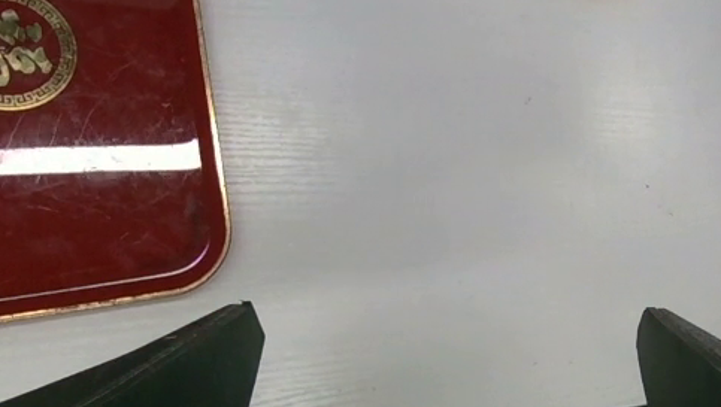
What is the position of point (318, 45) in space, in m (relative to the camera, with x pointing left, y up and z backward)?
(0.020, 0.082, -0.352)

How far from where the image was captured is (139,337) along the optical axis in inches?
12.75

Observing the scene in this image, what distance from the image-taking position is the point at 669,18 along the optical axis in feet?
1.328

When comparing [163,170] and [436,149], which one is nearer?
[163,170]

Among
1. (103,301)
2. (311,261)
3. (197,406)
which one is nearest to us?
(197,406)

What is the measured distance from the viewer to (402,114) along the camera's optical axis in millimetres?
360

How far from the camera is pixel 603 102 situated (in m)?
0.390

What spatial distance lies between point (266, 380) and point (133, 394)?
0.245m

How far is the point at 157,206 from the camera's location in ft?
1.077

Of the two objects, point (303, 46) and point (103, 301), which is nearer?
point (103, 301)

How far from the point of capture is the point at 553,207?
37.7 centimetres

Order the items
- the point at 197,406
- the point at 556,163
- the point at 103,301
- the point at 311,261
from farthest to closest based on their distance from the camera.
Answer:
the point at 556,163 > the point at 311,261 > the point at 103,301 > the point at 197,406

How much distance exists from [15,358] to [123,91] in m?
0.130

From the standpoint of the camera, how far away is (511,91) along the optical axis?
1.233 feet

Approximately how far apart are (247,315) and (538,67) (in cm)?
28.9

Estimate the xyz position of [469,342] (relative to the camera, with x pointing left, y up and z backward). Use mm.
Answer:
(-62, -79, -360)

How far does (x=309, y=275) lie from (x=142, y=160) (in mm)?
96

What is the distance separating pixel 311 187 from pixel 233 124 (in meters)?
0.048

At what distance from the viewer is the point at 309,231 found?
34.5cm

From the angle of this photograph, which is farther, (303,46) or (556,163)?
(556,163)

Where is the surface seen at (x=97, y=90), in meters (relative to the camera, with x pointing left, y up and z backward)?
(0.119, 0.052, -0.326)

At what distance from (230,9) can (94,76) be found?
7.1 cm

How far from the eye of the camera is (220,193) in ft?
1.089
